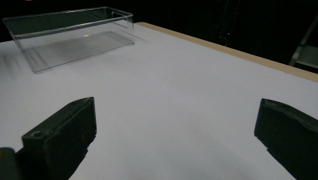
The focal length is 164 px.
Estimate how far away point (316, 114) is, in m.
0.24
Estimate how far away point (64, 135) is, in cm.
6.1
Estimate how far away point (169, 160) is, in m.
0.18
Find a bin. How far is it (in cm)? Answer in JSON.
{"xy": [75, 35], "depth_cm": 34.7}
